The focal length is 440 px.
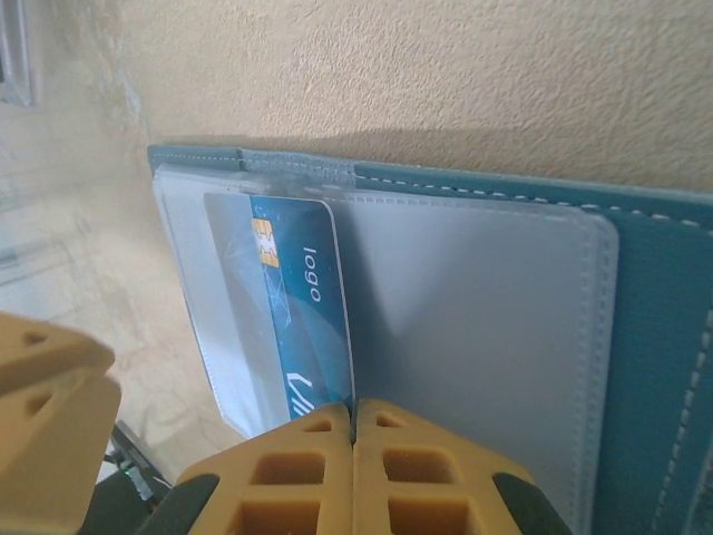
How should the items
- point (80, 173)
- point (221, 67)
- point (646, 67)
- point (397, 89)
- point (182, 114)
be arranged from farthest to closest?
point (80, 173) → point (182, 114) → point (221, 67) → point (397, 89) → point (646, 67)

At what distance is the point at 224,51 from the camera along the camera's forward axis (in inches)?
4.17

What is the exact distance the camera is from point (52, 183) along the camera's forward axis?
0.279 meters

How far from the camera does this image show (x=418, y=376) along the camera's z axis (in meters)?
0.089

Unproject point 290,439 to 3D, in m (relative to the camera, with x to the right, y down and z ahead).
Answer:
(-0.011, 0.030, 0.074)

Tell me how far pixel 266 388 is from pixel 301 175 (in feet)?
0.214

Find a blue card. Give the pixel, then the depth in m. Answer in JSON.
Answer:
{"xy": [292, 323], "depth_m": 0.101}

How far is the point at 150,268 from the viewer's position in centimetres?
20.6

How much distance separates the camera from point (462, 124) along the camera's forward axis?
0.230ft

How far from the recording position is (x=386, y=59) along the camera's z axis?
0.076 meters

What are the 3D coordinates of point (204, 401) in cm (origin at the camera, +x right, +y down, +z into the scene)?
(-7.8, 7.1, 22.7)

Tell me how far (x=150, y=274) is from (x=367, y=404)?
15.9 centimetres

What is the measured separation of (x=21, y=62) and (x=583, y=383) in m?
0.281

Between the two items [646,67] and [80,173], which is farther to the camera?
[80,173]

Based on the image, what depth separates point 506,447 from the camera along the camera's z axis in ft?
0.261

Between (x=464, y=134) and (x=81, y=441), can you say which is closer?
(x=464, y=134)

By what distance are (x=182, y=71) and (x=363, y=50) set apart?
0.226 feet

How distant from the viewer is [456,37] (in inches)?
2.58
